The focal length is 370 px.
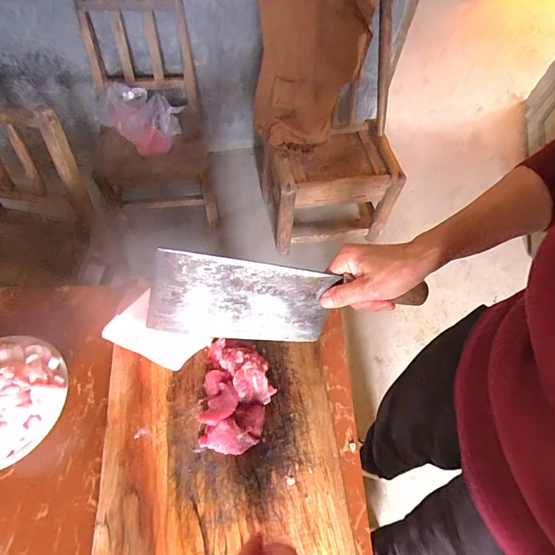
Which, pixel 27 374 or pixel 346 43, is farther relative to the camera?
pixel 346 43

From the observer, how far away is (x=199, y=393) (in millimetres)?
470

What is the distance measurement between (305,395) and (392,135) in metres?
1.461

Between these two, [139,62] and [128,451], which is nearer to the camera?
[128,451]

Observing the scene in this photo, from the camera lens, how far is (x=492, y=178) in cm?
154.4

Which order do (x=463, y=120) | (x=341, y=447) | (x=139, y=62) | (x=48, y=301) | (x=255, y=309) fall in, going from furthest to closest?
1. (x=463, y=120)
2. (x=139, y=62)
3. (x=48, y=301)
4. (x=341, y=447)
5. (x=255, y=309)

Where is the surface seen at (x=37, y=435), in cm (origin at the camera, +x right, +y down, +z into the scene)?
(-26.9, 17.7, 41.0)

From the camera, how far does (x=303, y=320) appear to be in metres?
0.413

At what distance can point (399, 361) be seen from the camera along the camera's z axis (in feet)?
3.784

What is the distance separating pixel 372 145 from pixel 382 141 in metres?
0.030

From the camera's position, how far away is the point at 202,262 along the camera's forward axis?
347 mm

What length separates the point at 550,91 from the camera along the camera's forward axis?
5.056ft

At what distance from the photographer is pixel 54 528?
1.341 ft

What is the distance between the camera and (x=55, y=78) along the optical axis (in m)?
1.171

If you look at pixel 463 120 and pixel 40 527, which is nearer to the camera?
pixel 40 527

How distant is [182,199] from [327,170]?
49.3 cm

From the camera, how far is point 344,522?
15.84 inches

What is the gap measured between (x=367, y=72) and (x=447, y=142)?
0.570m

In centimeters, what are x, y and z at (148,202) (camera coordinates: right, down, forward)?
(-42.8, -24.9, 121.0)

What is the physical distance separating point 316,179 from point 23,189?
0.780 meters

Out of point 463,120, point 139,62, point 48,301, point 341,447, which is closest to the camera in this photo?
point 341,447

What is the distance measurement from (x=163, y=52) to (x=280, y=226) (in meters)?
0.658

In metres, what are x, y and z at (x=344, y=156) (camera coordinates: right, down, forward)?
(0.213, -0.384, 1.157)
